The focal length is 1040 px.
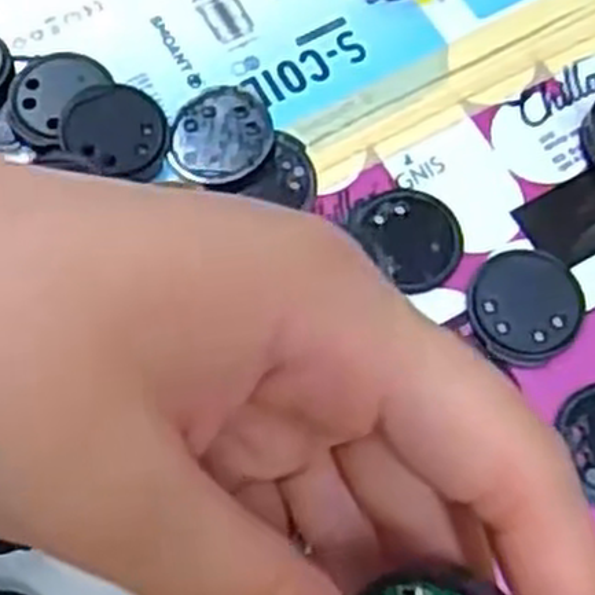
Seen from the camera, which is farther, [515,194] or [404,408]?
[515,194]

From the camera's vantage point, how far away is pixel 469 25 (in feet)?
1.000

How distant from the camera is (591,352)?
0.881 ft

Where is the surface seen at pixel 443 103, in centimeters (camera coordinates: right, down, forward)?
(4.1, -5.5, 29.5)

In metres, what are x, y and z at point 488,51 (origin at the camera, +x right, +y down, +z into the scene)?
(0.055, -0.071, 0.301)

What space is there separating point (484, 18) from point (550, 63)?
0.024 metres

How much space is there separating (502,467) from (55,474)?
0.056 metres

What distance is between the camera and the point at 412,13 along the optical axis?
0.304 meters

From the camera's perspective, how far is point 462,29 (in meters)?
0.304

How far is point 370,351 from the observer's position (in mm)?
132

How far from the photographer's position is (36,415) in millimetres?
124

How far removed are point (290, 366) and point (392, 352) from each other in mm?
13

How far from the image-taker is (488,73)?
0.298 metres

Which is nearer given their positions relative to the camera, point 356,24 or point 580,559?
point 580,559

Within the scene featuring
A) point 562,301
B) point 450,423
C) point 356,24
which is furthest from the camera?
point 356,24

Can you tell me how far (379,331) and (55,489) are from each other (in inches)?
1.73

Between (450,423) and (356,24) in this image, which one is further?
(356,24)

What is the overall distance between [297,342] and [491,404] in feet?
0.084

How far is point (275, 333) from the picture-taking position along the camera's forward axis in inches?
5.13

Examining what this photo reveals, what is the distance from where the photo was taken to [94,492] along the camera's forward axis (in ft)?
0.410

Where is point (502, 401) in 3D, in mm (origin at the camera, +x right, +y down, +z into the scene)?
(26, 13, 133)

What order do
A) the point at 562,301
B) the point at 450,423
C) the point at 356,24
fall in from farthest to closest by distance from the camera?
the point at 356,24, the point at 562,301, the point at 450,423
